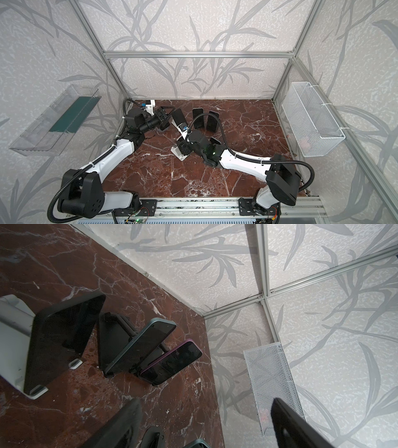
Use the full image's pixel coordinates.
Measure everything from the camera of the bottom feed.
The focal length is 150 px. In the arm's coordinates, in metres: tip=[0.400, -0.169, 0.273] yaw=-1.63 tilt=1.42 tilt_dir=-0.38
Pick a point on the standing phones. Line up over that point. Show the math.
Standing phones: at (143, 348)
Going straight down, the gripper lands at: (7, 440)
Error right in the picture: about 0.074 m
Error up in the picture: about 0.139 m
Picture right, in the arm's axes = (cos(yaw), sin(yaw)) = (cos(-1.63), sin(-1.63)) = (-0.059, -0.998)
Picture up, in the arm's axes = (-sin(yaw), cos(yaw)) = (0.998, -0.059)
Move = error right * picture right + error up * picture up = 0.074 * (-0.059, -0.998) + 0.139 * (0.998, -0.059) = (0.134, -0.082) m
New position = tip + move = (0.400, -0.169) + (0.134, -0.082) = (0.534, -0.251) m
Length of the move = sqrt(0.134^2 + (-0.082)^2) = 0.157 m
Lined up already (within 0.02 m)? 0.157 >= 0.02, so no
